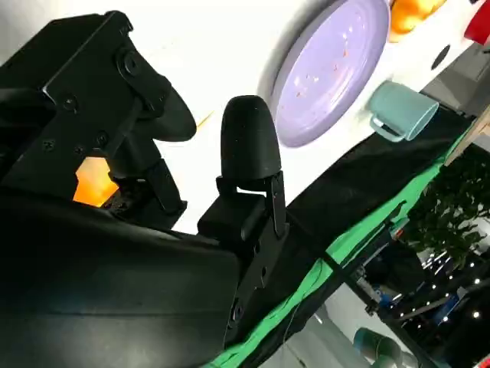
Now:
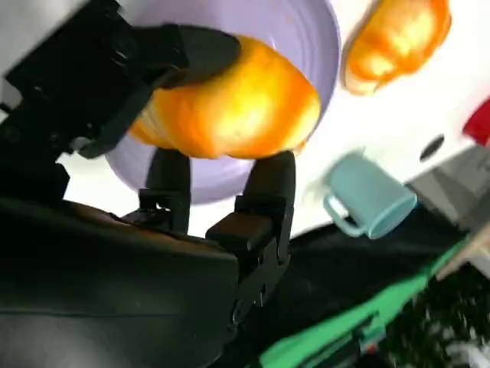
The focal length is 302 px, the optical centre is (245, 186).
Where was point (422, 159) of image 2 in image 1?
[433, 69]
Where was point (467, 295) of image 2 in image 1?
[473, 176]
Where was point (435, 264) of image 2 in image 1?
[447, 152]
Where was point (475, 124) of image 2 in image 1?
[474, 27]
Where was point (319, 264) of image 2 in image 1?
[354, 173]
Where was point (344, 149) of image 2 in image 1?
[380, 80]
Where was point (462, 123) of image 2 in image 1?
[464, 30]
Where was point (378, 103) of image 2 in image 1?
[404, 40]
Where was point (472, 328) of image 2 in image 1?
[479, 203]
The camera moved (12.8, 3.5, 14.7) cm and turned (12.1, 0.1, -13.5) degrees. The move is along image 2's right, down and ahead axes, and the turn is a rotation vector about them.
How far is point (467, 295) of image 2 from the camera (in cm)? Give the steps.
Same point in image 1: (473, 176)
Lens distortion: small
With the camera's turn undone = (473, 176) rotated by (-12.1, -0.1, 13.5) degrees = (468, 296)
Shift in x = 468 − 467 = 1 px, too small to triangulate
Depth ≈ 340.0 cm
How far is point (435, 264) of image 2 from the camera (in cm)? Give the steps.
Same point in image 1: (447, 152)
Lens distortion: small
With the camera's turn undone = (447, 152) rotated by (-12.1, -0.1, 13.5) degrees = (444, 264)
Shift in x = 444 − 435 = 9 px, too small to triangulate
Depth ≈ 82.6 cm
